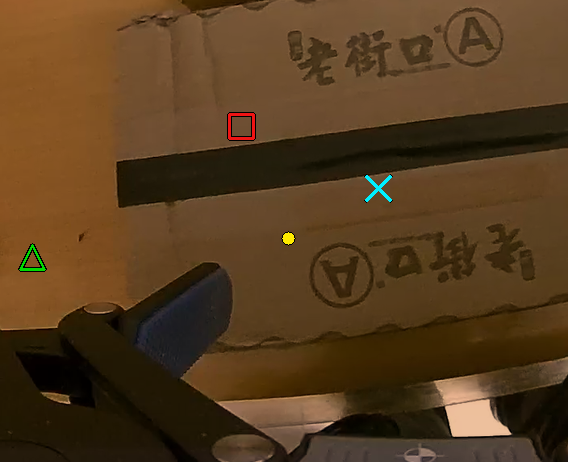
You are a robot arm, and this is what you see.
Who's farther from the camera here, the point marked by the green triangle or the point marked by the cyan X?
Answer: the point marked by the green triangle
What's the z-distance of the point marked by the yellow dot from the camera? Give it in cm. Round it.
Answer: approx. 22 cm
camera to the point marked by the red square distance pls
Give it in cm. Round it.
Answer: approx. 23 cm
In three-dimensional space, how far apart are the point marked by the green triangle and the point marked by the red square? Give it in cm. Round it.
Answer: approx. 18 cm
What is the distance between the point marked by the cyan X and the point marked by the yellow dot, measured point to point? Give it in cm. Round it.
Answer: approx. 4 cm
